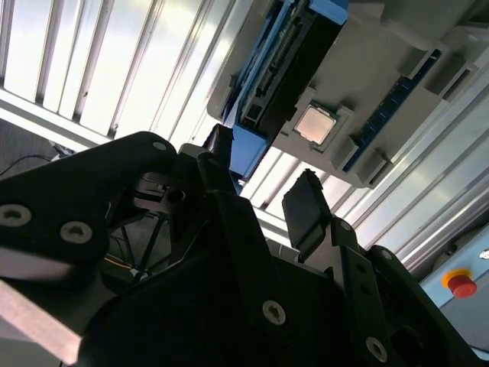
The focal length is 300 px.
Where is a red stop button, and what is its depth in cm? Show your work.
Pixel: (462, 286)
Edge pixels: (457, 275), (468, 297)
Size in the image = √((468 − 457)² + (297 − 275)²) = 25 px
True size ≈ 2.9 cm
Depth = focal length × true size ÷ size in the image = 300 × 2.9 ÷ 25 = 34.8 cm
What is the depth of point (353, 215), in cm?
39.2
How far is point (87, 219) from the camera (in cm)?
6.8
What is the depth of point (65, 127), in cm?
33.7
